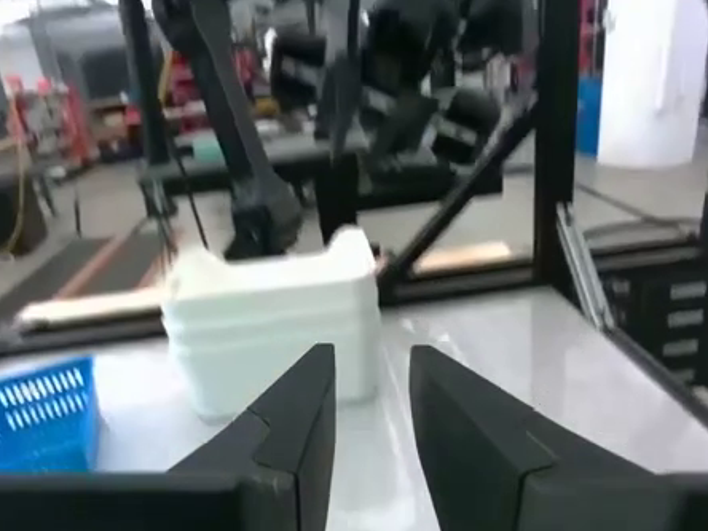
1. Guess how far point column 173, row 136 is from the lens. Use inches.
38.9 in
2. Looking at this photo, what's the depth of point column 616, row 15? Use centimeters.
347.2 cm
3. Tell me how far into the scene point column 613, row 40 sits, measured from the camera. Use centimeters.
353.1 cm
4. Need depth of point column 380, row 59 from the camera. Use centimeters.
39.9 cm
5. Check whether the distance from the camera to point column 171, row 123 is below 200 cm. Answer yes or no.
yes
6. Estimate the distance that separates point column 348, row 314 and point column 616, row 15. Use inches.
151.9 in
